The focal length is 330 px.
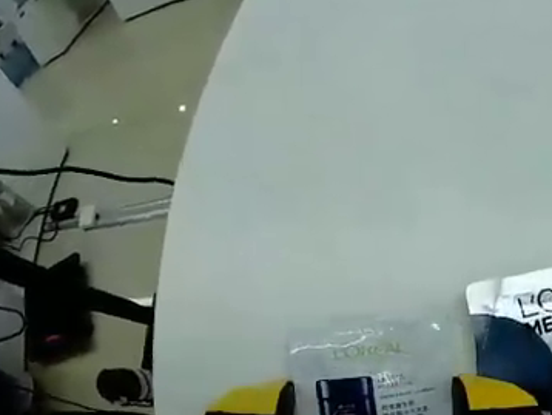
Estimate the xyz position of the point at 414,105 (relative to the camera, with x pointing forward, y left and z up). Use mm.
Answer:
(165, -74, 59)

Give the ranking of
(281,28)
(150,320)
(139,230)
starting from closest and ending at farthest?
(281,28)
(150,320)
(139,230)

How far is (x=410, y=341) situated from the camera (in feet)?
0.37

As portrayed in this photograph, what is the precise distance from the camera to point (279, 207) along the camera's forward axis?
0.511 feet

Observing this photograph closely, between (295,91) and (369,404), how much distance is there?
170 mm

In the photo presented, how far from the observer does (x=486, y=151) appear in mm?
142

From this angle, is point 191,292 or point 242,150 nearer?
point 191,292

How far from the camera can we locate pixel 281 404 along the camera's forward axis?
85mm

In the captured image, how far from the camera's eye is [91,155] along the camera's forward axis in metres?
1.36

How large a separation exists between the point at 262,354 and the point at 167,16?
227.6cm

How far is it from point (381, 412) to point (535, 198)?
0.13 metres

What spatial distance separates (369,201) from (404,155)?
0.105 feet

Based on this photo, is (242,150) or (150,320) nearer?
(242,150)

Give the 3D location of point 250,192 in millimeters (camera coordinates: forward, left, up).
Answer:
(164, 13, 8)

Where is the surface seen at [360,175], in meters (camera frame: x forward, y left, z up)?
(0.153, -0.040, 0.016)

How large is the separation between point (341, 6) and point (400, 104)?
125mm

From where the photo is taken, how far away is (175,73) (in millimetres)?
1440

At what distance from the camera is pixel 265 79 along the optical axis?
0.20m

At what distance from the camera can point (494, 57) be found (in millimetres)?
172

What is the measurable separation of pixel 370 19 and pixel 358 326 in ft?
0.71

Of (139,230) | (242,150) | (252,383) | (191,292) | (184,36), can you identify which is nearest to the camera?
(252,383)

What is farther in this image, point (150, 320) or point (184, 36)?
point (184, 36)

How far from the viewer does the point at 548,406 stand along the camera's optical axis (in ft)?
0.26
